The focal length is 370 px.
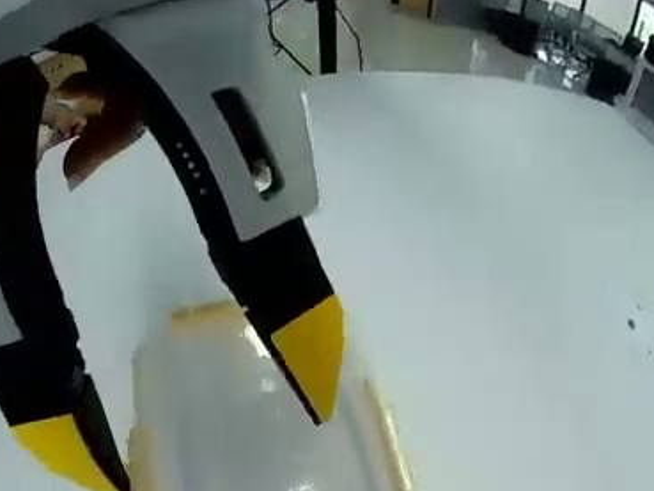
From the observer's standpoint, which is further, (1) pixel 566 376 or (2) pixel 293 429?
(1) pixel 566 376

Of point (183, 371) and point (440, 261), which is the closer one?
point (183, 371)

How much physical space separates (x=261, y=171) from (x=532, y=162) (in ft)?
1.480

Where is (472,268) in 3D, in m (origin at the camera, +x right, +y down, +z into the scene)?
(0.120, 0.014, 0.293)

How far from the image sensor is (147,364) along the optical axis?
225 millimetres

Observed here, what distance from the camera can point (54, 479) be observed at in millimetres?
162

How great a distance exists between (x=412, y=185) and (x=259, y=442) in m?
0.272

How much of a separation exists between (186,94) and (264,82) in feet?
0.054

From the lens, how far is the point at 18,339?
62 millimetres

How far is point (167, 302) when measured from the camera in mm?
260

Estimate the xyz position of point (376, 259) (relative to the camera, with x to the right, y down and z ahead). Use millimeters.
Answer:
(39, 11, 293)

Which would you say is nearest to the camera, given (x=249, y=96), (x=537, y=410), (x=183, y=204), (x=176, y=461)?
(x=249, y=96)

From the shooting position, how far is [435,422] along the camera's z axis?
207 mm

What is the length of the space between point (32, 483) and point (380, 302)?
0.287m

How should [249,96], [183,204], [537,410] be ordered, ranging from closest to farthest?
[249,96] < [537,410] < [183,204]

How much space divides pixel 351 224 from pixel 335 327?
0.224m

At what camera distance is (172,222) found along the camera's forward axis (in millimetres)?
319

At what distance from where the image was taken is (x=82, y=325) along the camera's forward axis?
0.803 feet

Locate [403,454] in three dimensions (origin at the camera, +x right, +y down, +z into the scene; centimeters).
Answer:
(4.8, 12.0, 19.3)

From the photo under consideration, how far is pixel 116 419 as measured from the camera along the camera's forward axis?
0.197 meters

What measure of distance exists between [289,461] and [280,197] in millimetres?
170

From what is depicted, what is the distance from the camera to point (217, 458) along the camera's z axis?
18.6cm

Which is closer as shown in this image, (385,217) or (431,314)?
(431,314)
